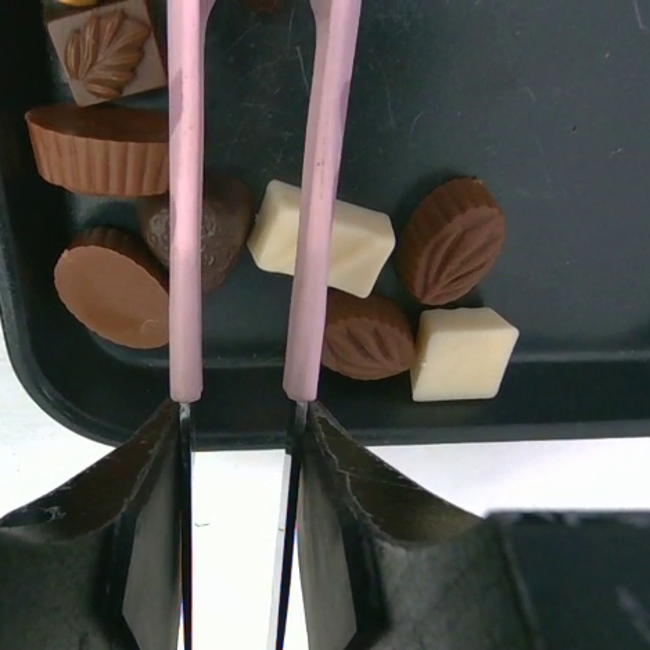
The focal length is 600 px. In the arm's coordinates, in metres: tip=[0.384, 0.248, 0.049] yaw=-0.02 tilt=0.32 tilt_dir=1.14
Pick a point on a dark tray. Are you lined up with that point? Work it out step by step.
Dark tray: at (636, 117)
Going straight down, the gripper lands at: (225, 316)
Gap right in the image: about 0.111 m
Gap up in the image: about 0.056 m
Image right, in the arm's axes = (cos(yaw), sin(yaw)) = (cos(-0.02), sin(-0.02)) = (1.000, -0.020)
Image up, in the arm's axes = (-sin(yaw), cos(yaw)) = (0.020, 1.000)
Move = gap right * image right + gap up * image up = 0.111 * (1.000, -0.020) + 0.056 * (0.020, 1.000) = (0.112, 0.054) m
Goal = tip + move = (0.384, 0.248) + (0.112, 0.054) = (0.496, 0.302) m
Length of the move = sqrt(0.112^2 + 0.054^2) = 0.124 m
Lined up (within 0.02 m)? 0.124 >= 0.02, so no
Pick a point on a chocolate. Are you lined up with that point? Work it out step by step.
Chocolate: at (452, 236)
Going straight down, the gripper lands at: (225, 316)
Gap right in the image: about 0.058 m
Gap up in the image: about 0.031 m
Image right, in the arm's axes = (cos(yaw), sin(yaw)) = (cos(-0.02), sin(-0.02)) = (1.000, -0.020)
Image up, in the arm's axes = (-sin(yaw), cos(yaw)) = (0.020, 1.000)
Move = gap right * image right + gap up * image up = 0.058 * (1.000, -0.020) + 0.031 * (0.020, 1.000) = (0.059, 0.030) m
Goal = tip + move = (0.384, 0.248) + (0.059, 0.030) = (0.443, 0.278) m
Length of the move = sqrt(0.059^2 + 0.030^2) = 0.066 m
Lined up (within 0.02 m)? 0.066 >= 0.02, so no
